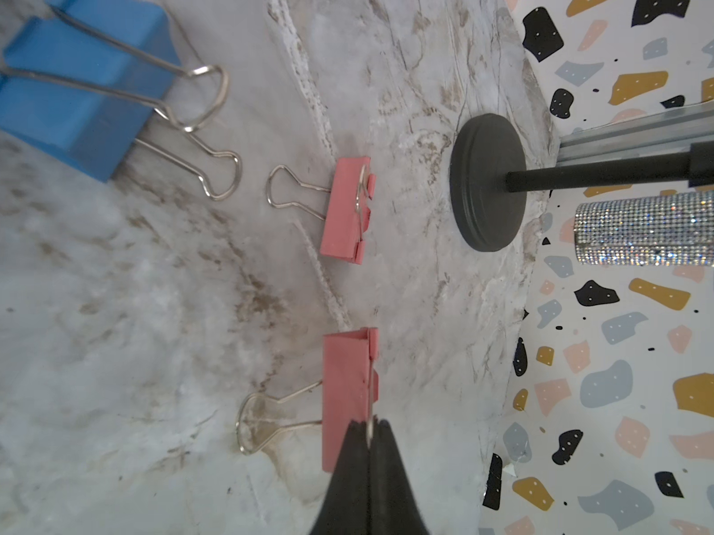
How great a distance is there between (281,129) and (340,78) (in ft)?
0.16

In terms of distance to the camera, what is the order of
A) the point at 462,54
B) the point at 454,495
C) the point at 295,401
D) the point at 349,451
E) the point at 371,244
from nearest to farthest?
the point at 349,451 → the point at 295,401 → the point at 371,244 → the point at 462,54 → the point at 454,495

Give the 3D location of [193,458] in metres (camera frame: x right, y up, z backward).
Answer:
(-0.069, -0.076, -0.131)

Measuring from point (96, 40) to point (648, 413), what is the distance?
47.6 cm

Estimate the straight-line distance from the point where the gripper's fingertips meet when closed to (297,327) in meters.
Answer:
0.08

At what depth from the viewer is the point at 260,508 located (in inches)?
5.95

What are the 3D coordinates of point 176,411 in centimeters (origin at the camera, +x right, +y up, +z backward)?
(-7.3, -5.5, -12.7)

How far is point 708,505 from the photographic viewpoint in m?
0.25

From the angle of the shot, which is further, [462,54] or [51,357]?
[462,54]

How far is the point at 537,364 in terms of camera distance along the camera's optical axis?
381mm

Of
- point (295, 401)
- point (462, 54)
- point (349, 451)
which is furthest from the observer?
point (462, 54)

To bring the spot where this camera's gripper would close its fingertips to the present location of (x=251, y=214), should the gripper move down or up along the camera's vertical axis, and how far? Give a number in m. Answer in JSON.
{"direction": "up", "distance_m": 0.073}

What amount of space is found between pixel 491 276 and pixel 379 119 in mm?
182

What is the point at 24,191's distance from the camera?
0.320ft

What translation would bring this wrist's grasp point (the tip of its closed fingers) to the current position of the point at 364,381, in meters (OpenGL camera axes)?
(-0.002, 0.013, -0.010)

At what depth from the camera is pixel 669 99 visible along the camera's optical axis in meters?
0.34

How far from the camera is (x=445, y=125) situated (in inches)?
8.96

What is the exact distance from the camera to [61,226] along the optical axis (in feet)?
0.34

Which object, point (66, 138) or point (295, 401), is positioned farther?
point (295, 401)

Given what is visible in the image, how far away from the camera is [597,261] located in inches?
7.37

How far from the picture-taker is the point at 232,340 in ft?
0.46

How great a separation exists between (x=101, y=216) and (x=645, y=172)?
28.8 centimetres

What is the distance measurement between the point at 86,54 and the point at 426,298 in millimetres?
206

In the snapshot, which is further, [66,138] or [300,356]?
[300,356]

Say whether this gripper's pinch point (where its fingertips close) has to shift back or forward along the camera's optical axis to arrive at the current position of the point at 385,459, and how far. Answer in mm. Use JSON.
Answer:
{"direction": "back", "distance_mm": 20}

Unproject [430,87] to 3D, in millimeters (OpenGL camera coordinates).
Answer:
(54, 122, -215)

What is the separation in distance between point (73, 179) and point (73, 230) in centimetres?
1.6
